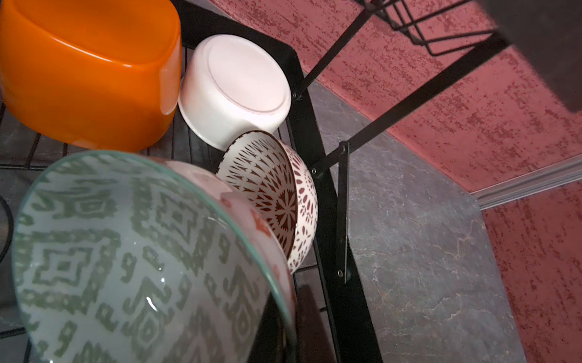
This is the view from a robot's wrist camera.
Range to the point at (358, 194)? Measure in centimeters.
38 cm
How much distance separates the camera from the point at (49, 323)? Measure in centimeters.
11 cm
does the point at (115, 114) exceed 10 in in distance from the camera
no
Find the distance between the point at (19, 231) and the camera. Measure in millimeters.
94 mm
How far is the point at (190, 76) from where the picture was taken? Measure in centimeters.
20 cm
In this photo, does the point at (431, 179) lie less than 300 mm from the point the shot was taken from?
no
